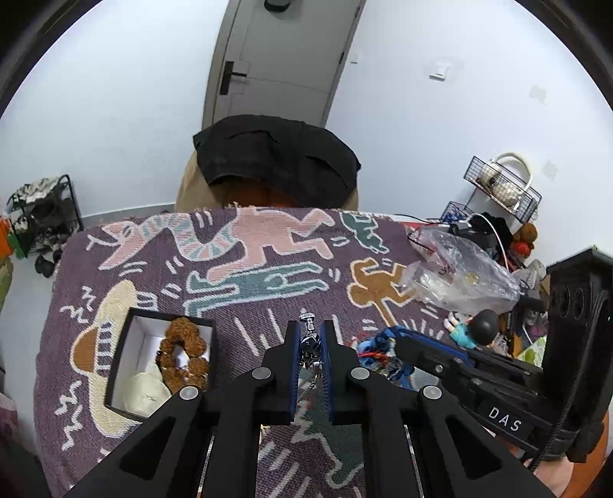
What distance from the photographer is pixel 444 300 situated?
359 millimetres

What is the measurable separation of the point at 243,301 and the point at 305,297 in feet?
0.311

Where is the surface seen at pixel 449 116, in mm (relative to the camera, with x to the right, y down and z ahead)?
(609, -647, 729)

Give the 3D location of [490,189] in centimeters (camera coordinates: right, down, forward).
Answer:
(60.4, -25.7, 58.0)

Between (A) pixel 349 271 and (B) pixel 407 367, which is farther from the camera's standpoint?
(A) pixel 349 271

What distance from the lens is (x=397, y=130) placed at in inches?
39.85

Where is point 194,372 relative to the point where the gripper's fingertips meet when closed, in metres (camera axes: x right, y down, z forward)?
(-0.099, 0.058, 0.043)

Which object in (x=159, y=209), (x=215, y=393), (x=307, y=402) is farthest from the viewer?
(x=159, y=209)

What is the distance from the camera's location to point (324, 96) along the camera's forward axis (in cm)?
138.7

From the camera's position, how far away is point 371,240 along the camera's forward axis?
20.48 inches

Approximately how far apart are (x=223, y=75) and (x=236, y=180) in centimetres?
110.6

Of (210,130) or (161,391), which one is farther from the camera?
(210,130)

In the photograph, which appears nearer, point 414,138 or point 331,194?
point 331,194

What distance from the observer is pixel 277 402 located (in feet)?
0.230

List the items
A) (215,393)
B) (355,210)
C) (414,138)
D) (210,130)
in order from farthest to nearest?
(414,138)
(355,210)
(210,130)
(215,393)

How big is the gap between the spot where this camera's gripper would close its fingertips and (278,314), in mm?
199

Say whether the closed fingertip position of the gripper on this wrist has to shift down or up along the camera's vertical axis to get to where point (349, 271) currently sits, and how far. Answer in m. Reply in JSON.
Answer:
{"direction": "up", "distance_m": 0.026}

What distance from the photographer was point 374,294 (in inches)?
15.63

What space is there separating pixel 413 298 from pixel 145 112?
1.660 metres

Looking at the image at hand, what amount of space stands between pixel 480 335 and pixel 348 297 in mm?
245

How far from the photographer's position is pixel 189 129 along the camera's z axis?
1.198m

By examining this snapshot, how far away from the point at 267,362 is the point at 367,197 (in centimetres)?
134.0

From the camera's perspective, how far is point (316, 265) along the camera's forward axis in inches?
16.45

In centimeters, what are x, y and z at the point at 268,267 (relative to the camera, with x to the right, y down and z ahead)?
(-6.5, 0.2, 38.3)

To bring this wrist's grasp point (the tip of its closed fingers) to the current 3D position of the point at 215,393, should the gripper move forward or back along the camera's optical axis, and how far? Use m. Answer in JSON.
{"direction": "back", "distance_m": 0.060}

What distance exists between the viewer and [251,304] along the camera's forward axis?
0.322 m

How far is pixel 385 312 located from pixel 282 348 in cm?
31.4
